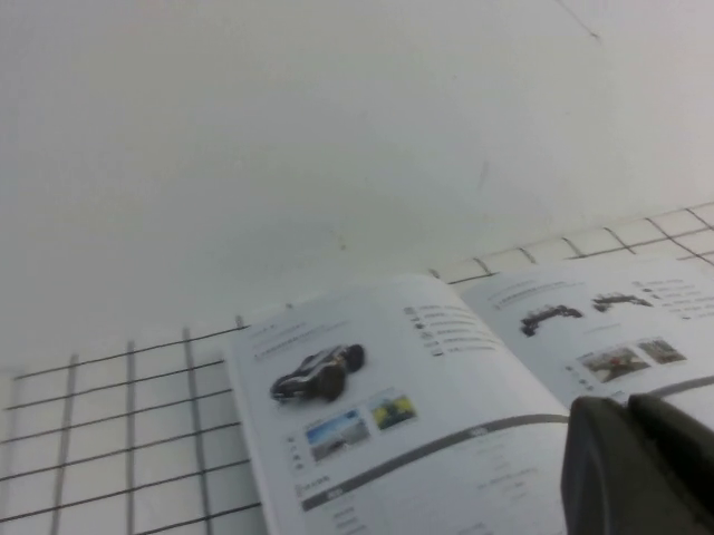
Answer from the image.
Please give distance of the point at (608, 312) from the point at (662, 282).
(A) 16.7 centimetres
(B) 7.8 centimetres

B

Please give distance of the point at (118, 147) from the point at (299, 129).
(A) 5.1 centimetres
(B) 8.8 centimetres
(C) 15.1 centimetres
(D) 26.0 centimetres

C

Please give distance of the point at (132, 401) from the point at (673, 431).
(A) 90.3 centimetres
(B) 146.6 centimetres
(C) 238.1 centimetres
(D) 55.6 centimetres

D

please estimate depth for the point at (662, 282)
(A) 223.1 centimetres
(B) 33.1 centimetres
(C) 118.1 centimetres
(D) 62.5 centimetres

D

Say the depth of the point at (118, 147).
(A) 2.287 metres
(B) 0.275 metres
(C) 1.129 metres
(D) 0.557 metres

D

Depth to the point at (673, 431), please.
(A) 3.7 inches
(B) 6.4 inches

A

